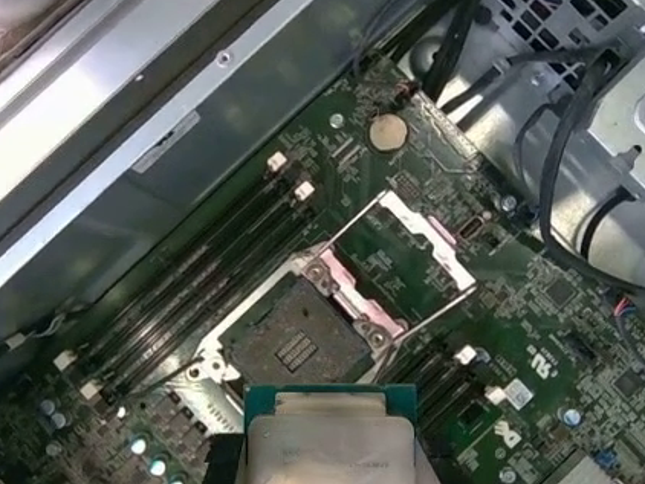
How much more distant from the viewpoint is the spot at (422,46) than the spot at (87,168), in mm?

170

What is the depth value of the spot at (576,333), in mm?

321

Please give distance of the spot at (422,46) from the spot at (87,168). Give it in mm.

229

